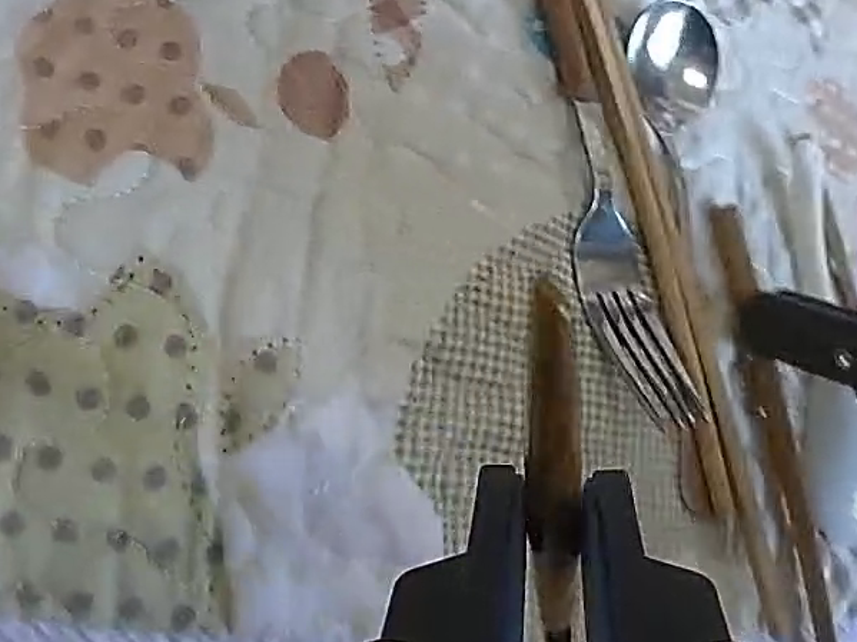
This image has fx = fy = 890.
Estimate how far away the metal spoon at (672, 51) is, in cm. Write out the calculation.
Real span ≈ 3.9 cm
Opposite edges: (655, 0), (693, 114)
Span in the image = √((693 - 655)² + (114 - 0)²) = 120 px
Depth = focal length × real span / span in the image = 890 × 3.9 / 120 = 28.9 cm
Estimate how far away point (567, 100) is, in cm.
25.4
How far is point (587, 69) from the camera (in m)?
0.257
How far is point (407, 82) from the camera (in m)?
0.220
